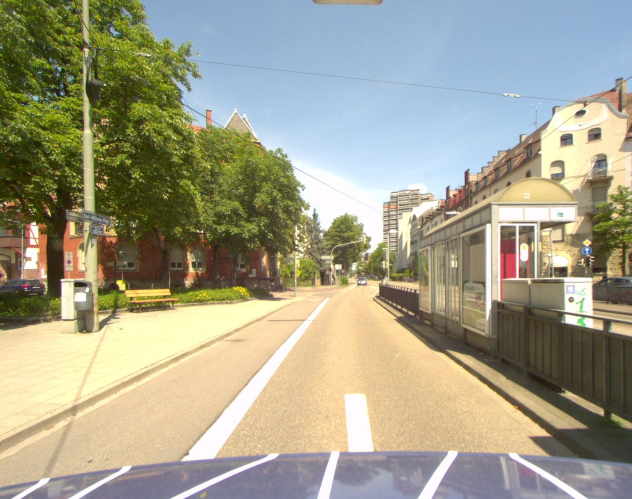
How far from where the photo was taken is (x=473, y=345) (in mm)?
6150

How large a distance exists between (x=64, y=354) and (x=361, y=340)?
6.45 meters

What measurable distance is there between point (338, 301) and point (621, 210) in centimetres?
2801

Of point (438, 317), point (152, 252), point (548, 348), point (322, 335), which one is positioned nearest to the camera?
point (548, 348)

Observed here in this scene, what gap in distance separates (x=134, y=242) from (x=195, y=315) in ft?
76.6

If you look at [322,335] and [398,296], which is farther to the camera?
[398,296]

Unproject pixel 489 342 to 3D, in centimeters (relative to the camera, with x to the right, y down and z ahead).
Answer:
(282, 150, 535)

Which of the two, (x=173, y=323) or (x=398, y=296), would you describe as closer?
(x=173, y=323)

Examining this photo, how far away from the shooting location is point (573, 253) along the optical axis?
35.9 m

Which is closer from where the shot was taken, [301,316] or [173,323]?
[173,323]

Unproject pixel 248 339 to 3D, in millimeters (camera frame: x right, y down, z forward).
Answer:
(-1816, 2459, 9389)

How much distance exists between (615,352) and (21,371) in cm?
824

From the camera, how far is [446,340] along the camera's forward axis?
787 cm

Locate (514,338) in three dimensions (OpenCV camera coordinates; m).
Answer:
(2.82, 1.27, 4.67)

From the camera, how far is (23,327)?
995 cm

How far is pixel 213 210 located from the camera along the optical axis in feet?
73.8

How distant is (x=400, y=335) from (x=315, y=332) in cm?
259

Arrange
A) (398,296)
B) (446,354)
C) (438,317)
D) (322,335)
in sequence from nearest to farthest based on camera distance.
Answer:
(446,354)
(438,317)
(322,335)
(398,296)

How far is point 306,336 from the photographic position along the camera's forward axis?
9356 mm

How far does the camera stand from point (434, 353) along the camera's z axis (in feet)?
22.8

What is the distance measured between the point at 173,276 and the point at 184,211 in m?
21.5

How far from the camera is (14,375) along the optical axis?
5661mm

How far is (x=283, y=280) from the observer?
4158 centimetres
